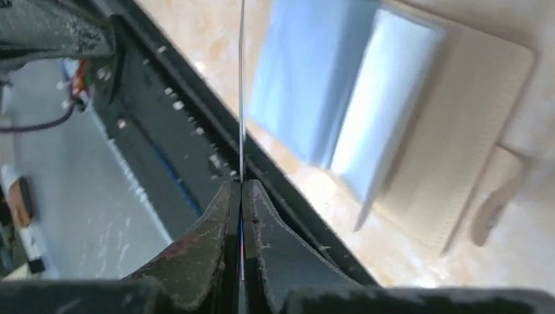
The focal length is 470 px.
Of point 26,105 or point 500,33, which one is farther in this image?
point 26,105

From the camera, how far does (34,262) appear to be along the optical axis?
30.38 inches

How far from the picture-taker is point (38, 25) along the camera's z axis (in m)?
0.153

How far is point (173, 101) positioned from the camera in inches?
15.39

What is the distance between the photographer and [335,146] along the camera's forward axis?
0.259m

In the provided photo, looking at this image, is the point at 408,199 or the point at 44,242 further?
the point at 44,242

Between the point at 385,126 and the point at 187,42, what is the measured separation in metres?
0.194

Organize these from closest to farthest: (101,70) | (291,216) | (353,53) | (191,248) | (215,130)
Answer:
(191,248) → (353,53) → (291,216) → (215,130) → (101,70)

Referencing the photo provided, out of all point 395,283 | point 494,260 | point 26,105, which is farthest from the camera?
point 26,105

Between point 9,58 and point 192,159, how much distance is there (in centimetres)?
22.9

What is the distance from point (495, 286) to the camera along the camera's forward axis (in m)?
0.215

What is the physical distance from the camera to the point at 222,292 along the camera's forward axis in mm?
68

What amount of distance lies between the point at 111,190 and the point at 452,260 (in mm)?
391

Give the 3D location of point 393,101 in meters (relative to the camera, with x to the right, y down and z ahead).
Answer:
(0.055, -0.027, 0.225)

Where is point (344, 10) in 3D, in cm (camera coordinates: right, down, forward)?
(3.3, -7.3, 23.3)

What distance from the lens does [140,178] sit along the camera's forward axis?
450mm

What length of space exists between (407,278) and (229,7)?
0.665 feet

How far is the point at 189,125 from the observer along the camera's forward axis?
0.379 meters

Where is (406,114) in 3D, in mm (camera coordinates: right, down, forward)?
(60, -20, 224)

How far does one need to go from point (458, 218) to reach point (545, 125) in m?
0.057

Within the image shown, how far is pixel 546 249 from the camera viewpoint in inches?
7.72

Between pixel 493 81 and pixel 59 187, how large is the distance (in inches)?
24.00

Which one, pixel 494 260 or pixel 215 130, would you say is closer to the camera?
pixel 494 260
